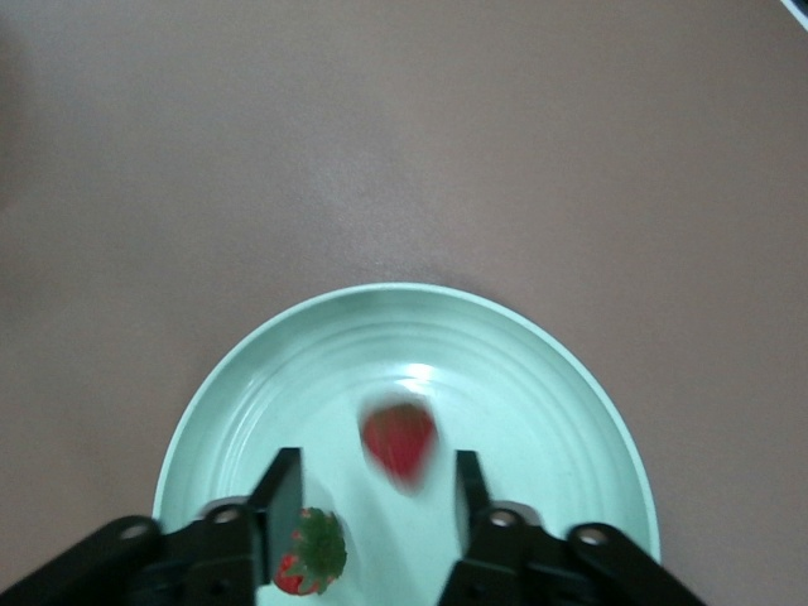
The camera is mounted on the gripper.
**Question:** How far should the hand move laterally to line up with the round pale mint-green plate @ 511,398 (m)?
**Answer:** right: 0.055

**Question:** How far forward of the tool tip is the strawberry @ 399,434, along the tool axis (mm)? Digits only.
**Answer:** 46

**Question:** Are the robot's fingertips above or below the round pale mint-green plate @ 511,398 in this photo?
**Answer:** below

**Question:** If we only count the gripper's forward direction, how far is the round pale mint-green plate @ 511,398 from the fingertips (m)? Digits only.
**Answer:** 0.050

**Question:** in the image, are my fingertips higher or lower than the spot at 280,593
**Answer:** higher

